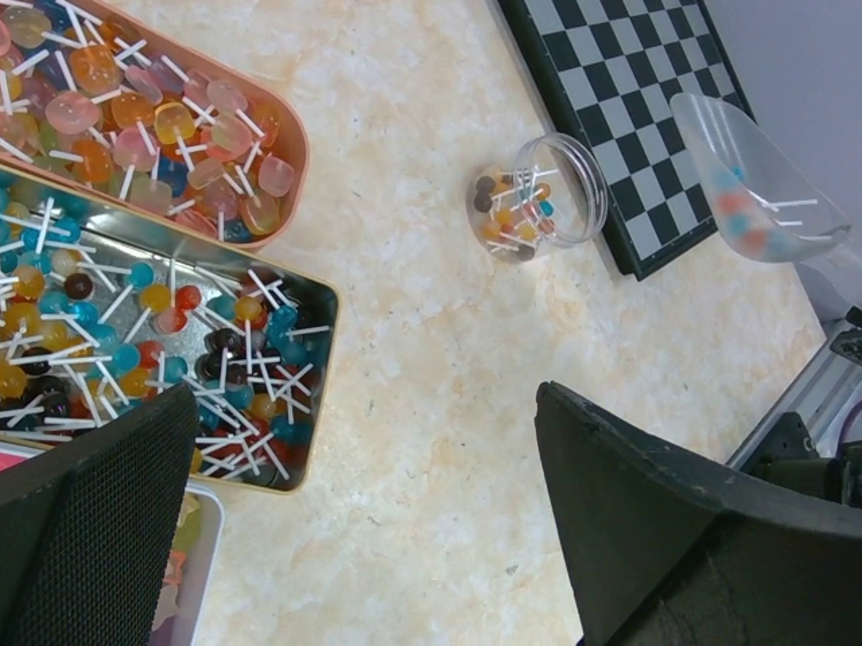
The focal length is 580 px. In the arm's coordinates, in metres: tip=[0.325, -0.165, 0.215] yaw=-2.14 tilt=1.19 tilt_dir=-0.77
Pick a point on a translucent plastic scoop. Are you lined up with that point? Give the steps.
Translucent plastic scoop: pixel (783, 225)
Where the gripper would land if lowered vertically: (200, 445)
Error right in the image ≈ 0.262 m
Error up in the image ≈ 0.113 m
Image right, in the arm's axes = (cos(yaw), sin(yaw)) = (cos(-2.14), sin(-2.14)) = (-0.539, -0.842)
Image up, in the arm's axes = (-sin(yaw), cos(yaw)) = (0.842, -0.539)
Move = error right × image right + error up × image up = 0.262 × (-0.539, -0.842) + 0.113 × (0.842, -0.539) = (-0.046, -0.282) m
Goal = tip + move = (0.325, -0.165) + (-0.046, -0.282) = (0.279, -0.447) m
Distance to move = √((-0.046)² + (-0.282)²) = 0.286 m
Lined up (within 0.02 m)? 0.286 ≥ 0.02, so no
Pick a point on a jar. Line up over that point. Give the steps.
Jar: pixel (536, 198)
Where the gripper would land if lowered vertically: (200, 445)
Error right in the image ≈ 0.238 m
Error up in the image ≈ 0.195 m
Image right, in the arm's axes = (cos(yaw), sin(yaw)) = (cos(-2.14), sin(-2.14)) = (-0.539, -0.842)
Image up, in the arm's axes = (-sin(yaw), cos(yaw)) = (0.842, -0.539)
Move = error right × image right + error up × image up = 0.238 × (-0.539, -0.842) + 0.195 × (0.842, -0.539) = (0.036, -0.306) m
Goal = tip + move = (0.325, -0.165) + (0.036, -0.306) = (0.361, -0.471) m
Distance to move = √(0.036² + (-0.306)²) = 0.308 m
Lined up before the move (within 0.02 m)? 0.308 ≥ 0.02, so no
